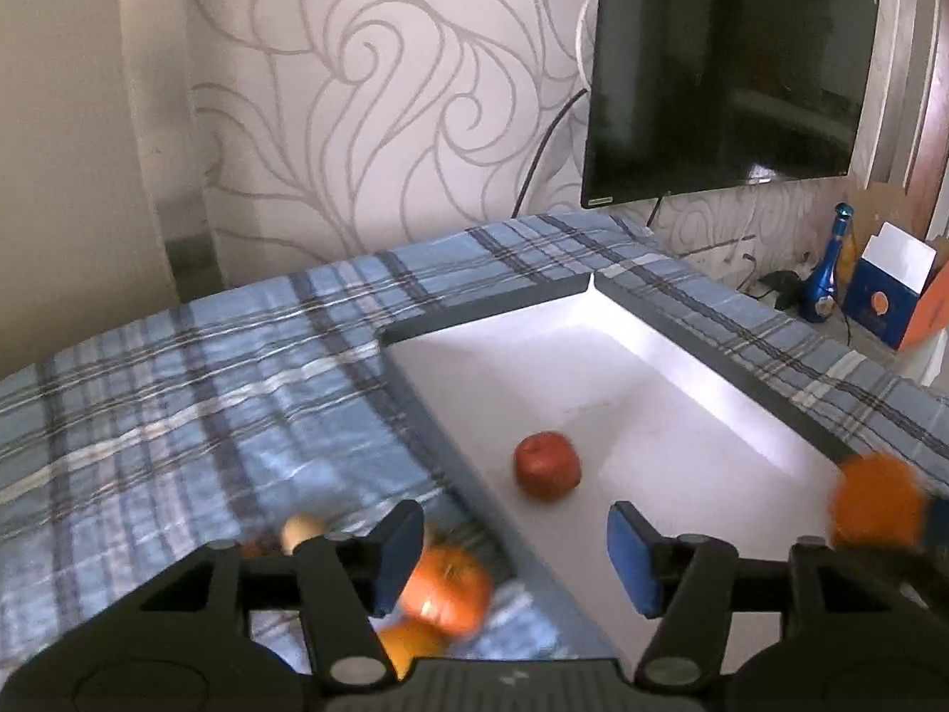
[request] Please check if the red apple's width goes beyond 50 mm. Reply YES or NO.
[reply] NO.
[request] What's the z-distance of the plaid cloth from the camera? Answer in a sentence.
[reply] From the lens, the plaid cloth is about 316 mm away.
